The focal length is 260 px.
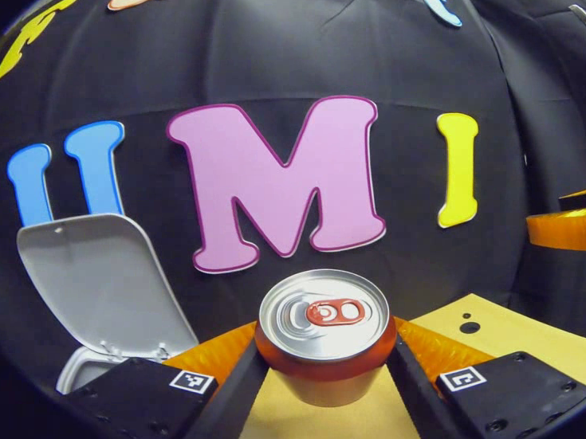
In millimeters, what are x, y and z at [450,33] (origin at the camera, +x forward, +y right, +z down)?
(374, 376, -529)

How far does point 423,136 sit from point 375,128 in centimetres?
11.1

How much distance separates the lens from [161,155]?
1.184 ft

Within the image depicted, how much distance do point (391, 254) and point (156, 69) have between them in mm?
604

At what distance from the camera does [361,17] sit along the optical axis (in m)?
0.347

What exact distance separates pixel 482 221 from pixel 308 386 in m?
0.651

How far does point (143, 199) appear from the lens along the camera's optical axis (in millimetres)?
373

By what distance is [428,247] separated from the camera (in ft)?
1.675

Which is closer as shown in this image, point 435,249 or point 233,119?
point 233,119

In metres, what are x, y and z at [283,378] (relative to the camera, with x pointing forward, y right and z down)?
(0.107, -0.008, 0.093)

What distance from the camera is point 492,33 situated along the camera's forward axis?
1.267ft

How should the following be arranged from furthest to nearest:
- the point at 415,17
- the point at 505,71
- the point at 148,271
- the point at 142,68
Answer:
the point at 505,71 > the point at 415,17 > the point at 142,68 > the point at 148,271

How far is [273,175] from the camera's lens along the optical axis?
40.0cm

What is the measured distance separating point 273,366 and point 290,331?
2.6 cm

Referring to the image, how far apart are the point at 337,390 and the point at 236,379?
0.056 meters

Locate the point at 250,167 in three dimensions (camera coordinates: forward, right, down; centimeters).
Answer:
(39.0, -6.8, -9.1)

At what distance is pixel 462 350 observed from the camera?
0.264 ft

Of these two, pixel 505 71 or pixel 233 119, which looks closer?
pixel 233 119

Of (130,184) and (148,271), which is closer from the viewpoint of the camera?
(148,271)

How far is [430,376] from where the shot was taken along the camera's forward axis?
2.72 inches

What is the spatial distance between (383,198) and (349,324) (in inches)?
15.39

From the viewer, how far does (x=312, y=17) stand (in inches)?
13.19

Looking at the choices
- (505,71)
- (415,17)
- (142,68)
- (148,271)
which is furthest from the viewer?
(505,71)
